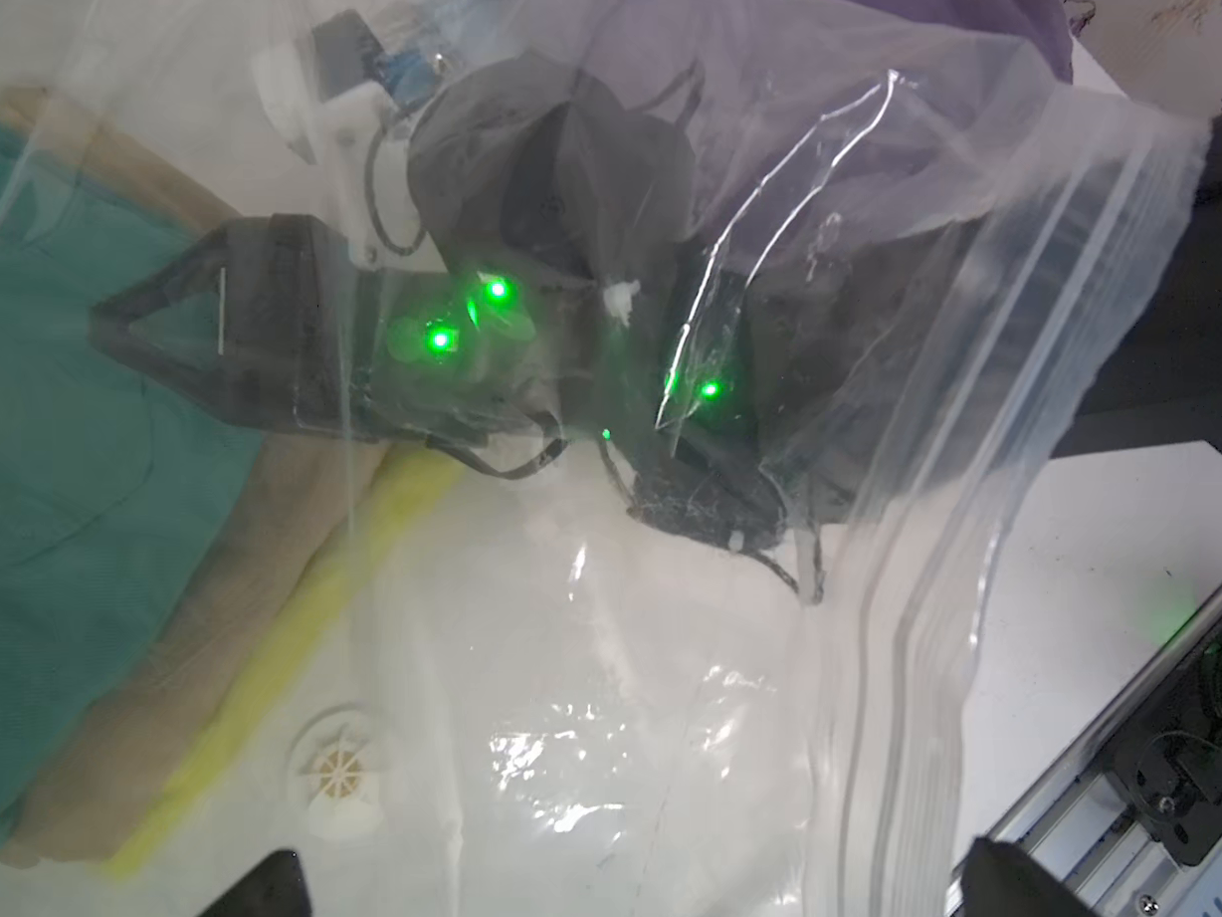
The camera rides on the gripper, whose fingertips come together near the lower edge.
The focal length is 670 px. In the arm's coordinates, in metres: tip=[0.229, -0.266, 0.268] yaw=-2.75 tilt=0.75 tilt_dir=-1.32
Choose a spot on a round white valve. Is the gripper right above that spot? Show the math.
Round white valve: pixel (339, 778)
Going straight down, the gripper lands at: (583, 747)
Offset right in the image ≈ -0.118 m
Offset up in the image ≈ -0.012 m
Image right, in the arm's axes = (cos(yaw), sin(yaw)) = (cos(-2.75), sin(-2.75)) = (-0.924, -0.382)
Image up, in the arm's axes = (-sin(yaw), cos(yaw)) = (0.382, -0.924)
Move = offset right * image right + offset up * image up = -0.118 * (-0.924, -0.382) + (-0.012) * (0.382, -0.924) = (0.104, 0.056) m
Target = tip + move = (0.229, -0.266) + (0.104, 0.056) = (0.333, -0.210) m
Distance to move = sqrt(0.104^2 + 0.056^2) = 0.118 m
Lined up (within 0.02 m)? 0.118 >= 0.02, so no
